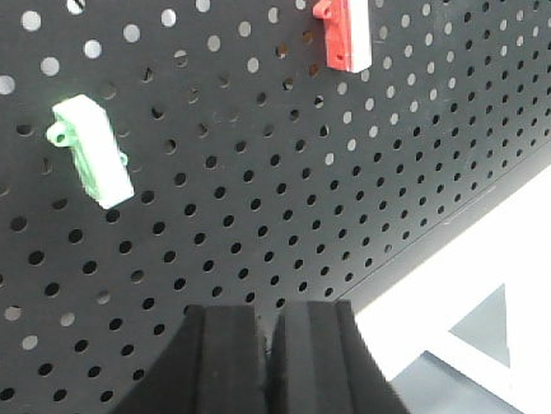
Find the green switch and give the pixel. Write 'absent' for anything that's not in the picture.
(90, 150)

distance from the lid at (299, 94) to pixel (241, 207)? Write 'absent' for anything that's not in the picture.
absent

Find the depth of pixel (509, 140).
approx. 16.1 inches

Along the viewing direction, how far away is the red switch at (342, 26)? Write 'absent' for anything that's not in the picture.
approx. 10.7 inches

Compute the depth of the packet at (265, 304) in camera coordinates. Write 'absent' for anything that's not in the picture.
absent

what's the real distance pixel (173, 7) to pixel (321, 103)
approx. 3.6 inches

